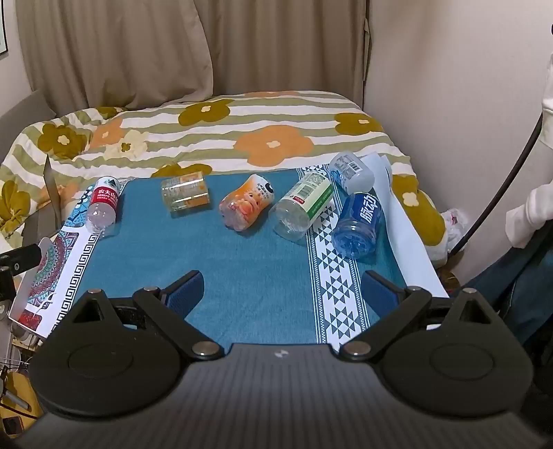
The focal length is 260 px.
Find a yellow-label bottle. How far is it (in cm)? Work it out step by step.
Position in the image: (186, 195)
Endpoints: (180, 176), (189, 209)
Size in pixels = √((189 - 180)² + (209 - 176)²) = 34 px
Real size ≈ 6.0 cm
Depth = focal length · real size / size in pixels = 260 · 6.0 / 34 = 45.9 cm
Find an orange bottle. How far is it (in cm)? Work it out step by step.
Position in the image: (247, 206)
Endpoints: (224, 223), (270, 184)
Size in pixels = √((270 - 224)² + (223 - 184)²) = 60 px
Real size ≈ 9.7 cm
Depth = focal length · real size / size in pixels = 260 · 9.7 / 60 = 42.0 cm
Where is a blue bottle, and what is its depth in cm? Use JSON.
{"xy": [359, 226], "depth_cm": 33.7}
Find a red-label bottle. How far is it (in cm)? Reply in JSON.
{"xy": [103, 204], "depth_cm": 39.8}
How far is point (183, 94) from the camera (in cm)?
133.5
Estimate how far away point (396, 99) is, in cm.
97.3
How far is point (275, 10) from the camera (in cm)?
104.6
